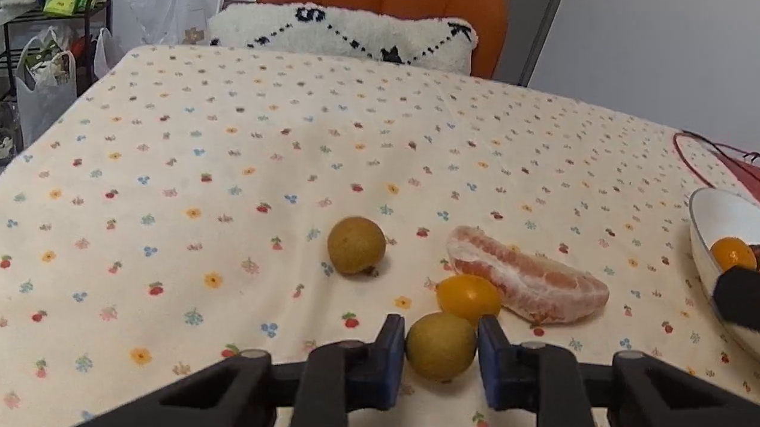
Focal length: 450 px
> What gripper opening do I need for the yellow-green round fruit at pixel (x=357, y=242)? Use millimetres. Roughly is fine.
The width of the yellow-green round fruit at pixel (x=357, y=242) is 27 millimeters.
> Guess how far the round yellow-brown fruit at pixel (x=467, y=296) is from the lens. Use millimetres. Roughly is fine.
Measured from the camera, the round yellow-brown fruit at pixel (x=467, y=296) is 189 millimeters away.
